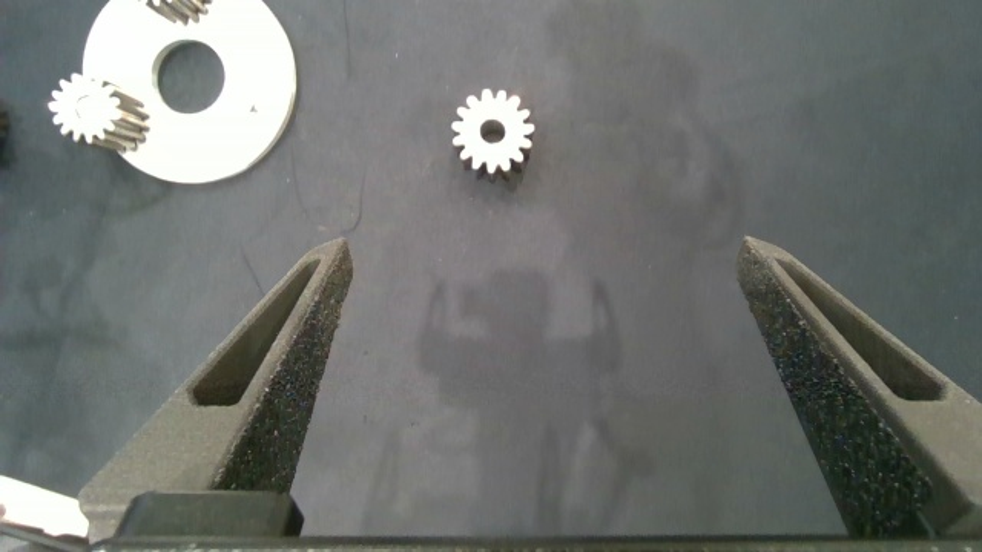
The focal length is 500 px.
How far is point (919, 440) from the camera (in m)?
0.070
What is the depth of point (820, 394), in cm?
9.2
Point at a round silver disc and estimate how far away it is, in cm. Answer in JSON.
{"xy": [206, 144], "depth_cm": 32.6}
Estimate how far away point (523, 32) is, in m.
0.328
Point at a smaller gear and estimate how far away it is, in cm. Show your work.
Position in the image: (493, 129)
Edges: (460, 121), (529, 146)
Size in the image = √((529 − 460)² + (146 − 121)²) = 73 px
Actual size ≈ 4.4 cm
Distance from the camera = focal length × actual size / size in the image = 500 × 4.4 / 73 = 30.1 cm
